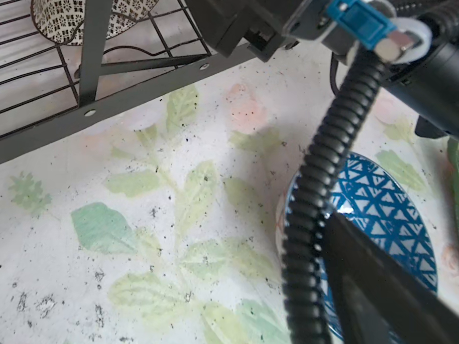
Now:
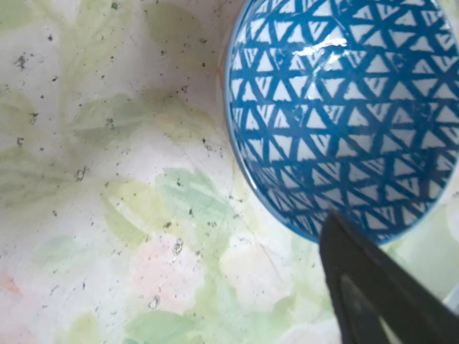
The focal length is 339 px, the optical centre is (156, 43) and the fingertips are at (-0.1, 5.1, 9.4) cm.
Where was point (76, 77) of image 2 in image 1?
[184, 225]
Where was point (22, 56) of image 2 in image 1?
[154, 209]
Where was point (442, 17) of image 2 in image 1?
[407, 198]
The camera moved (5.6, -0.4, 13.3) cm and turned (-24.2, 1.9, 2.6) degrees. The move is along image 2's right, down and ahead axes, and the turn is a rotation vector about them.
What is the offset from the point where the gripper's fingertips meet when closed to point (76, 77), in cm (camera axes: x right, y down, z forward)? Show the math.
In image 1: (184, 225)
Lens distortion: small
Without the rotation = (184, 225) rotated by (24.2, -1.9, -2.6) degrees = (174, 66)
Disparity in x = 174 - 76 = 98 px
Pixels from centre = 174 - 156 = 18 px
Depth = (focal length * move right - pixels from centre * move ahead) / disparity = (339 * 5.6 - 18 * 13.3) / 98 = (1898.4 - 239.4) / 98 = 1659 / 98 = 16.9 cm
Right of the camera = (x - centre x) * depth / focal length = (76 - 156) * 16.9 / 339 = -4.0 cm
Down from the camera = (y - centre y) * depth / focal length = (77 - 43) * 16.9 / 339 = 1.7 cm
Offset = (right, down, depth) - fingertips = (-4.0, 1.7, 16.9) - (-0.1, 5.1, 9.4) = (-3.9, -3.4, 7.5) cm
Between the fingers? no
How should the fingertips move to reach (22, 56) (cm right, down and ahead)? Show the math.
In image 1: (154, 209)
Lens distortion: small
Without the rotation = (154, 209) rotated by (24.2, -1.9, -2.6) degrees = (147, 54)
Disparity in x = 147 - 22 = 125 px
Pixels from centre = 147 - 156 = -9 px
Depth = (focal length * move right - pixels from centre * move ahead) / disparity = (339 * 5.6 - (-9) * 13.3) / 125 = (1898.4 - (-119.7)) / 125 = 2018.1 / 125 = 16.1 cm
Right of the camera = (x - centre x) * depth / focal length = (22 - 156) * 16.1 / 339 = -6.4 cm
Down from the camera = (y - centre y) * depth / focal length = (56 - 43) * 16.1 / 339 = 0.6 cm
Offset = (right, down, depth) - fingertips = (-6.4, 0.6, 16.1) - (-0.1, 5.1, 9.4) = (-6.3, -4.5, 6.7) cm
Between the fingers? no
